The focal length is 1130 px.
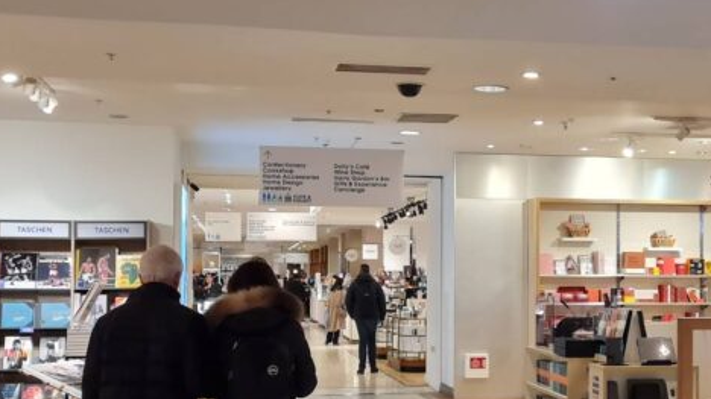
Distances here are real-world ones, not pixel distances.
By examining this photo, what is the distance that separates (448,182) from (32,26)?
7958 mm

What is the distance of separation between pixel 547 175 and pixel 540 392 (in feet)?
14.7

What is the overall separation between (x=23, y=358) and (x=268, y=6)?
652 cm

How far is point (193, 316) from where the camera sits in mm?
4685

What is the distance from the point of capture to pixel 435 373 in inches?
545

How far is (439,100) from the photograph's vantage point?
30.4 feet

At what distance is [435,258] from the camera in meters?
13.9

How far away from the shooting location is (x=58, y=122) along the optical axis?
1114cm

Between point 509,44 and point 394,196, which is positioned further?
point 394,196

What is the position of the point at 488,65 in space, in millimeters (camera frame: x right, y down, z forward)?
(769, -773, 6497)

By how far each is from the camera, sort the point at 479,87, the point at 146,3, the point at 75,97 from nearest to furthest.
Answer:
the point at 146,3, the point at 479,87, the point at 75,97

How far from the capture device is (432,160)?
514 inches

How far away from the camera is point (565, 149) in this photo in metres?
12.4

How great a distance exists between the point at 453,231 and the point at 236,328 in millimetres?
8352

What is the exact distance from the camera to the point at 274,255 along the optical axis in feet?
152

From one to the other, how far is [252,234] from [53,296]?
39.8 feet

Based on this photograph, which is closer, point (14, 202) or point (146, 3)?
point (146, 3)

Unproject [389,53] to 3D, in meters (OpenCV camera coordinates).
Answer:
(0.19, -0.78, 6.14)

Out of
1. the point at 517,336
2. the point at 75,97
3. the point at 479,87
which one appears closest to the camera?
the point at 479,87

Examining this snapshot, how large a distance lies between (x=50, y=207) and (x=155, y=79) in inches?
174

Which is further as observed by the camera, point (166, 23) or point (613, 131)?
point (613, 131)

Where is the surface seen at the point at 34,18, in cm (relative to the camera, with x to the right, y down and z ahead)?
(-148, -84, 559)

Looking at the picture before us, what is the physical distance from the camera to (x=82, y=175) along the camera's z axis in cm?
1119
